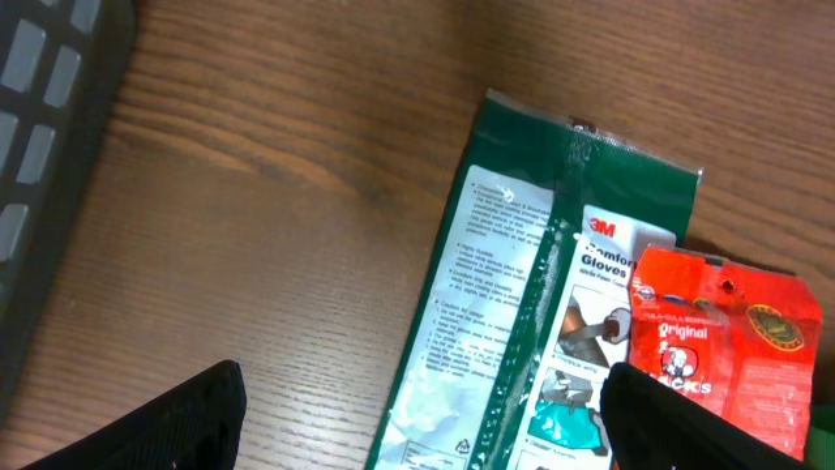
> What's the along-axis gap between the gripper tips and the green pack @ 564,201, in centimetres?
15.8 centimeters or so.
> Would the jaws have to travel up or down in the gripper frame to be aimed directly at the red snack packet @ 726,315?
Move down.
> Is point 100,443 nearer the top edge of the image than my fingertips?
No.
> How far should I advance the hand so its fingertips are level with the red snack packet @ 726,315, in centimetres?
Around 11.5 centimeters forward.
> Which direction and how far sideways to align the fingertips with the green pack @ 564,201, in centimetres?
8.5 centimeters right or so.
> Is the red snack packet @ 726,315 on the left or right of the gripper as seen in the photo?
Right, as far as I can tell.
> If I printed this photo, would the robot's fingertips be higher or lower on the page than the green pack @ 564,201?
The robot's fingertips are lower in the photo.
